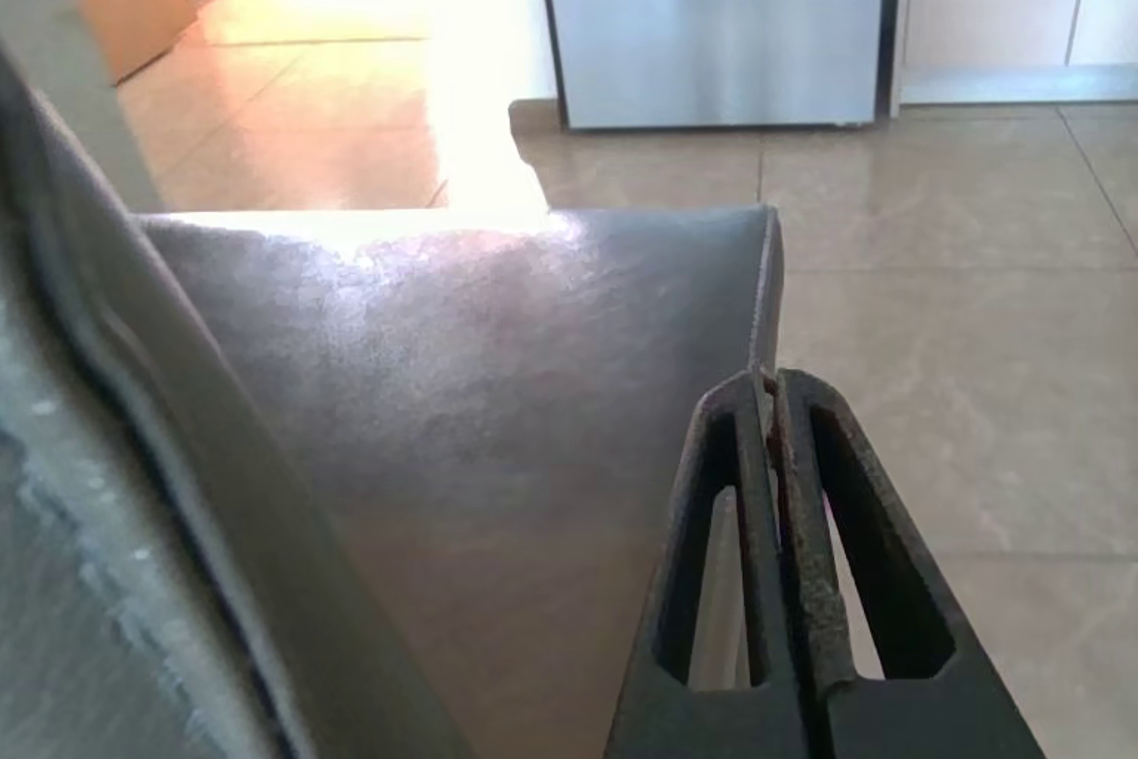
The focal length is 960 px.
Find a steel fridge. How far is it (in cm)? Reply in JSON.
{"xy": [714, 5], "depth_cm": 176.7}
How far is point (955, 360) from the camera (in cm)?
131.8
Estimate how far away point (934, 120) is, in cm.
193.1
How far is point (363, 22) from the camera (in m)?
2.61
